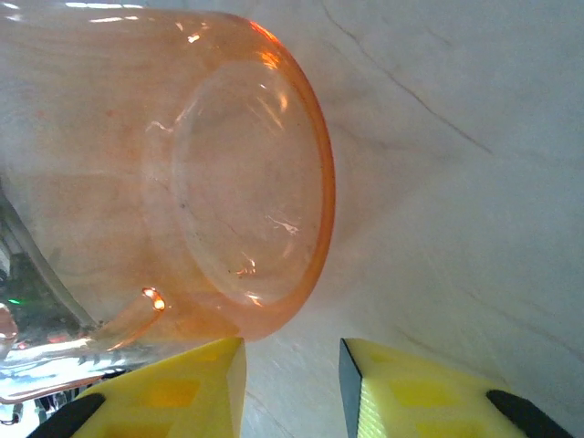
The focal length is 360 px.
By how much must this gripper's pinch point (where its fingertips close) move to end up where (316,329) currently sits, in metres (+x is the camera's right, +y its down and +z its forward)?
(0.008, 0.000, 0.022)

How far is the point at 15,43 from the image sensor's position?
0.203m

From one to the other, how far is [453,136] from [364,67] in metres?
0.030

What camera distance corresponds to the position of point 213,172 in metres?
0.136

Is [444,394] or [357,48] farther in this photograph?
[357,48]

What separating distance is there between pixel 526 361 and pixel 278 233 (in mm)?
75

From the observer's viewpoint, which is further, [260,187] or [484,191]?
[260,187]

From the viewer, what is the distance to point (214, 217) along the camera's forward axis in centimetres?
13.9

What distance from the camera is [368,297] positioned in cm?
10.0

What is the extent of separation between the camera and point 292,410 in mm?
127

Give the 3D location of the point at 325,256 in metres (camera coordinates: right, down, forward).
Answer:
(0.011, 0.011, 0.108)

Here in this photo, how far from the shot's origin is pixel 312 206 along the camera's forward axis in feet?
0.362

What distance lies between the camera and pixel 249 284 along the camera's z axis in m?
0.133

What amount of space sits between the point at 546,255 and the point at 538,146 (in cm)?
2.2

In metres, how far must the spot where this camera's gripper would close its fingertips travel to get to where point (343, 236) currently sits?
0.035

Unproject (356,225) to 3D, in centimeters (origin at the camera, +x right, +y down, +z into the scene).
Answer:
(1.9, 0.2, 10.0)

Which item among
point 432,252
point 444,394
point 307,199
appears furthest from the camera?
point 307,199

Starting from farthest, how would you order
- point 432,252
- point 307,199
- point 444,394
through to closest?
point 307,199, point 432,252, point 444,394

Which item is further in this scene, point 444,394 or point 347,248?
point 347,248

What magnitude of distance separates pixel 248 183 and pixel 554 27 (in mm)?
91

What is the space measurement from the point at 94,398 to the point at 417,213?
7.7cm

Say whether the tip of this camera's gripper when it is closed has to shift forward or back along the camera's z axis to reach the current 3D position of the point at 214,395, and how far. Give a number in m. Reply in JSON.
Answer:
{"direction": "back", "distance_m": 0.030}

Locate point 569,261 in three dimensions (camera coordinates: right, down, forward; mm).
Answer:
(54, 8, 68)

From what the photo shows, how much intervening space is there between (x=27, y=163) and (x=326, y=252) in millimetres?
205

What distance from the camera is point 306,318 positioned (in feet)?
0.383

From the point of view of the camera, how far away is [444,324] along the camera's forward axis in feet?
0.282

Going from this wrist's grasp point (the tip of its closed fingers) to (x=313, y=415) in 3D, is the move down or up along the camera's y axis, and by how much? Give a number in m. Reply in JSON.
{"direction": "down", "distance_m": 0.031}
